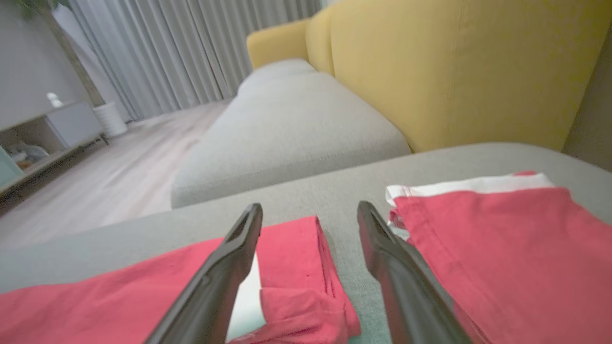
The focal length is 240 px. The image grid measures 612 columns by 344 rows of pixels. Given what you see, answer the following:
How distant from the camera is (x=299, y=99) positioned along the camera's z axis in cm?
78.5

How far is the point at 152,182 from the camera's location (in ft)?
4.527

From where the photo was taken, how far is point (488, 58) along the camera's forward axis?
0.368 metres

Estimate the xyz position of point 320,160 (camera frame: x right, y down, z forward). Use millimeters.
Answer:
(29, -64, 485)

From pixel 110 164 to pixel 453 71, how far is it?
2.338m

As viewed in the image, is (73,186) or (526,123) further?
(73,186)

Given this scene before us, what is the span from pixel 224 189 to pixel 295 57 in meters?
2.249

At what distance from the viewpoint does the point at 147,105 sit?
10.456 feet

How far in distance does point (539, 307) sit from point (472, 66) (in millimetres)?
407

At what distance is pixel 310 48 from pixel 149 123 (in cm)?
223.4

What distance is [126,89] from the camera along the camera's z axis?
120.53 inches

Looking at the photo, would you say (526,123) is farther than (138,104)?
No

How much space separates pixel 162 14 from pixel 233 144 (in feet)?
10.776

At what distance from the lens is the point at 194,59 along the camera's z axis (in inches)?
117.28

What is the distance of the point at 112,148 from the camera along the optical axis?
2262 millimetres

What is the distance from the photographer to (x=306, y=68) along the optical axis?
159.5 centimetres

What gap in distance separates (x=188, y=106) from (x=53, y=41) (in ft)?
4.783

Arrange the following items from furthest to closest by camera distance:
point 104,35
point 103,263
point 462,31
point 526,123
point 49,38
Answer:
point 104,35 > point 49,38 > point 526,123 > point 462,31 > point 103,263

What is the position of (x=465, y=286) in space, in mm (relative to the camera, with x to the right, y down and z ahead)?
(87, 52, 126)

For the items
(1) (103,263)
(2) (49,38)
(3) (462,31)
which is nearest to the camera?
(1) (103,263)

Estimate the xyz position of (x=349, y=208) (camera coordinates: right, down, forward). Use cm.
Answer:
(4.7, 1.9, 26.2)

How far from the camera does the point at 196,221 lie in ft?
0.973

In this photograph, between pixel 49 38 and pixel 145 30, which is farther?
pixel 145 30
